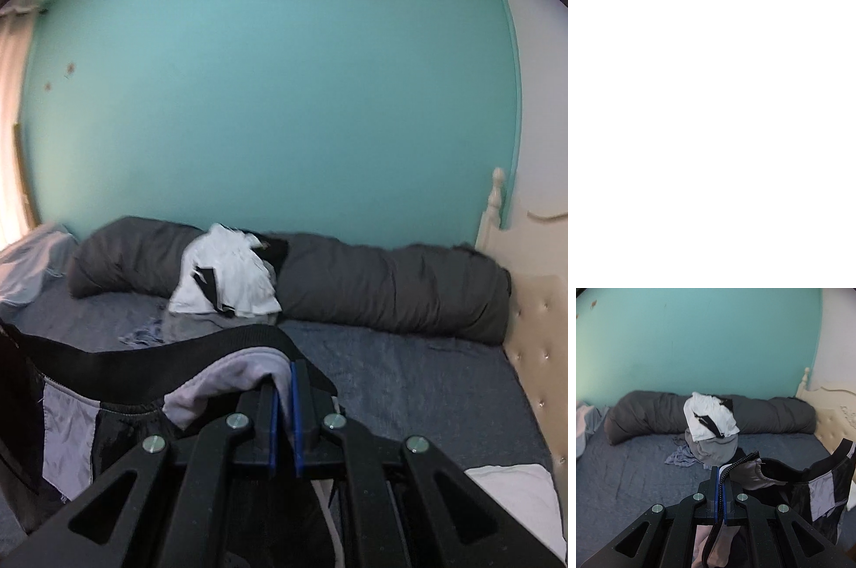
Does the rolled dark grey duvet at column 643, row 415 lie beyond 40 centimeters of the camera? Write 1 for yes and 0 for no.
1
is the spot at pixel column 805, row 436 nearer to camera compared to the spot at pixel column 660, row 439
Write 1 for yes and 0 for no.
0
which is deeper the spot at pixel column 786, row 449 or the spot at pixel column 721, row 458
The spot at pixel column 786, row 449.
Is it the case that the spot at pixel column 730, row 322 is closer to the camera than the spot at pixel column 614, row 428? Write 1 for yes and 0 for no.
0
How far is the rolled dark grey duvet at column 643, row 415 located from the spot at pixel column 621, row 423, in cm?
Approx. 15.1 centimeters.
For this image, determine the depth of the spot at pixel column 621, row 423. Measure in cm.
Approx. 63.1 centimeters.
